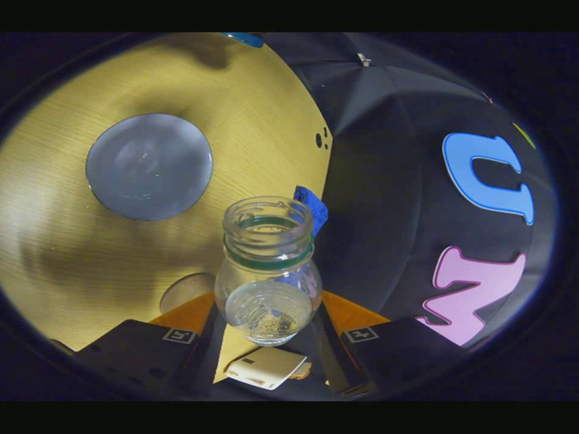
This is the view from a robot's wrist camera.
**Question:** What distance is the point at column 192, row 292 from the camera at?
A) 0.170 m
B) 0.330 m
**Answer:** A

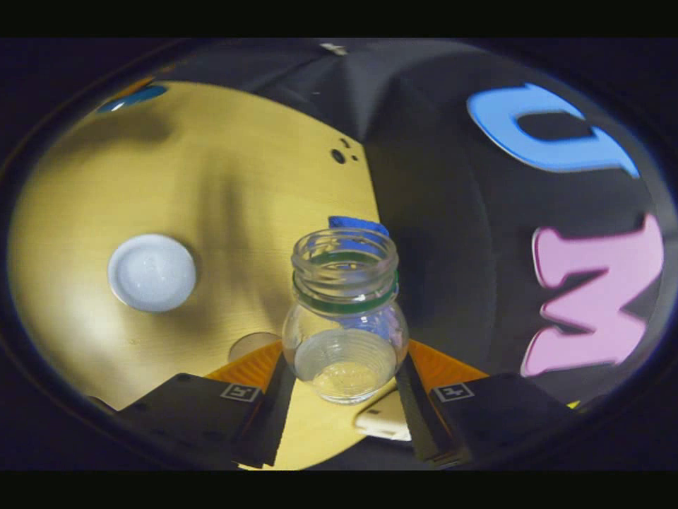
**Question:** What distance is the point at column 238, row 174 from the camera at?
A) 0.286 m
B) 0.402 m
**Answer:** A

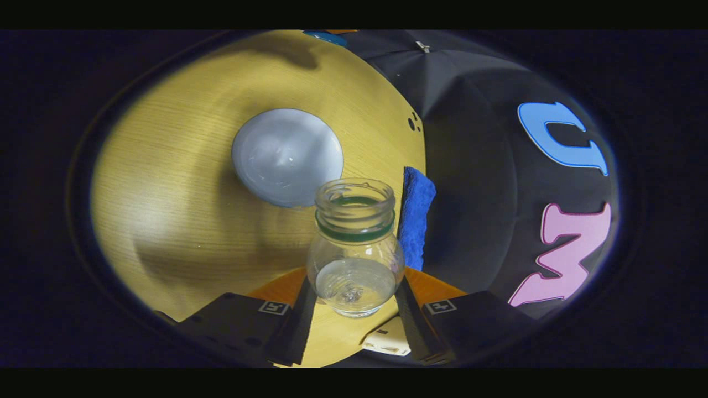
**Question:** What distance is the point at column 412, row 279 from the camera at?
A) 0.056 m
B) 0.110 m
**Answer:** B

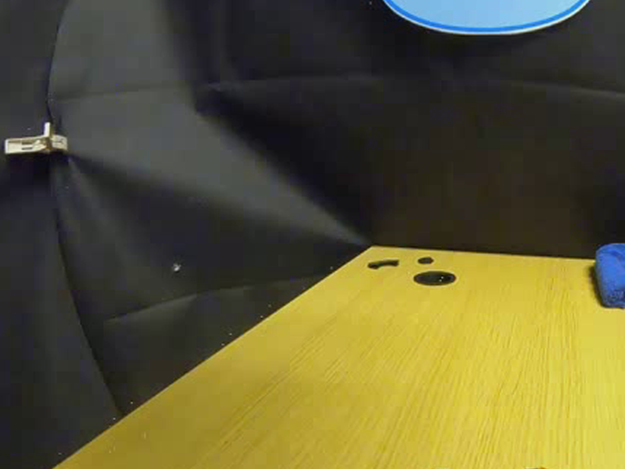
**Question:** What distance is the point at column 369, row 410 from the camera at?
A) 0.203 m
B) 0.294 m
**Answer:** B

